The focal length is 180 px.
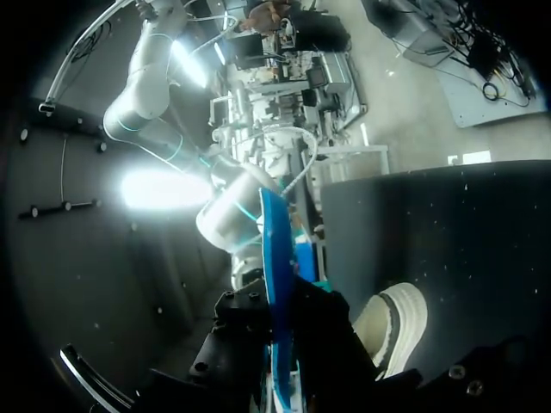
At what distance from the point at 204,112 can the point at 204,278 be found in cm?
425.7

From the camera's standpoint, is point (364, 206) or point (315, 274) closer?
point (364, 206)

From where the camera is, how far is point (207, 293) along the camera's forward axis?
3965 millimetres

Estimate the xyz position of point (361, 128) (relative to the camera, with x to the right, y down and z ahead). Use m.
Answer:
(0.803, -0.836, 1.559)

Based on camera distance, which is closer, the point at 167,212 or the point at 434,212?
the point at 434,212

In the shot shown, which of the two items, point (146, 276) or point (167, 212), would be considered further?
point (167, 212)

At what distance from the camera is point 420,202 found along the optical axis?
0.477 feet

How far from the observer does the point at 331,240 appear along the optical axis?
57.6cm

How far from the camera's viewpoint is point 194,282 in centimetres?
351.7

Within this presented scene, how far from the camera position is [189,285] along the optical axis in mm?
3350

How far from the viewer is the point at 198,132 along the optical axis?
3873 mm

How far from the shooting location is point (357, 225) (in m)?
0.339

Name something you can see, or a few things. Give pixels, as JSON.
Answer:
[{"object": "insole", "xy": [274, 249]}]

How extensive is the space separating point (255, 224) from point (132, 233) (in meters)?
2.858

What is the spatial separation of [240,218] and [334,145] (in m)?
2.501

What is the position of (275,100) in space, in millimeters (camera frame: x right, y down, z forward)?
(-113, -2165, 3044)

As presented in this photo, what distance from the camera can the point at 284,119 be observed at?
336.9 centimetres

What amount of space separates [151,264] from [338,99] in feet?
11.917
